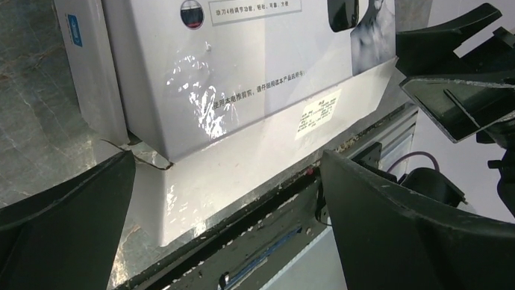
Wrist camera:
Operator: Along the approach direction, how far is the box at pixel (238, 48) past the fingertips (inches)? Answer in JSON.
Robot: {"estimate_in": 2}
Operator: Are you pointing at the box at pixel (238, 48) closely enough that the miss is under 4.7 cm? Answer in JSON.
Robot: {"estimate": true}
